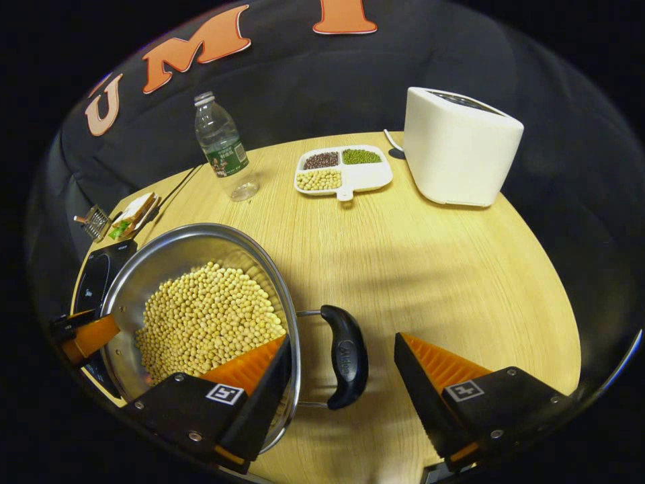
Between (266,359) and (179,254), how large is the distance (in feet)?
0.608

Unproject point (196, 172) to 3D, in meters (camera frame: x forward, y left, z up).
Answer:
(0.494, 0.353, 0.218)

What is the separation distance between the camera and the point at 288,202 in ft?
1.051

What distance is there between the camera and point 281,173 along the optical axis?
15.23 inches

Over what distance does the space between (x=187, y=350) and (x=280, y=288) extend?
15.4 cm

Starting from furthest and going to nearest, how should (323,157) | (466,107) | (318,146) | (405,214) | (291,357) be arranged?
1. (318,146)
2. (323,157)
3. (405,214)
4. (466,107)
5. (291,357)

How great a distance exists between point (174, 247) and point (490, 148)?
382 mm

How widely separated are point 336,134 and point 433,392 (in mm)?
613

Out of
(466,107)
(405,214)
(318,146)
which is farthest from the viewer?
(318,146)

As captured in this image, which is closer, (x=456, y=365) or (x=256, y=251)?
(x=456, y=365)

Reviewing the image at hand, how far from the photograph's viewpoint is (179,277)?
22.7 cm

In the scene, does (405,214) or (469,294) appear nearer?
(469,294)

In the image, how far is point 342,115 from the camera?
0.468 m

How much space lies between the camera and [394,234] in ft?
0.807

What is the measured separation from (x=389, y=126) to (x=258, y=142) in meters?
0.365

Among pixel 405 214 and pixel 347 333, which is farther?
pixel 405 214

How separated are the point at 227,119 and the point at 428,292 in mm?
357

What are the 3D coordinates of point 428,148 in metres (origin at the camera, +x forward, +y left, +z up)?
(0.212, -0.125, 0.129)

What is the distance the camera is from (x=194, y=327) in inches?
7.38

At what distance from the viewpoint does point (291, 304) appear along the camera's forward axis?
129mm

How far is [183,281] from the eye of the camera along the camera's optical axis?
0.733 feet

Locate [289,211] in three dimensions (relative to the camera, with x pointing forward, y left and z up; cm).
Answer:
(30.5, 4.8, 5.0)

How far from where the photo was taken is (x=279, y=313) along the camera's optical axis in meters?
0.186
